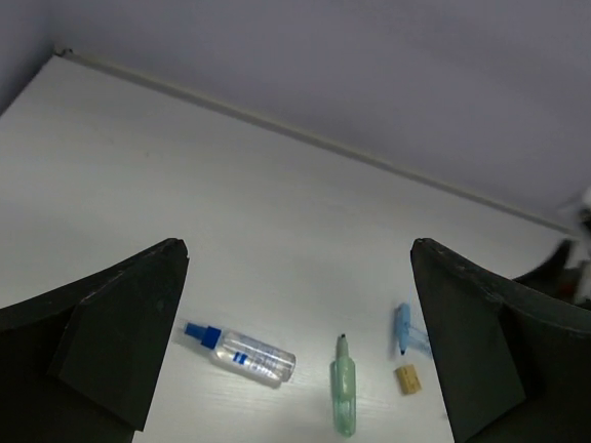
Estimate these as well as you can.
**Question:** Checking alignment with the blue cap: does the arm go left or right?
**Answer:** left

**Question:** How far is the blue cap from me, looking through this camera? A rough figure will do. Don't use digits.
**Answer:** forty-three centimetres

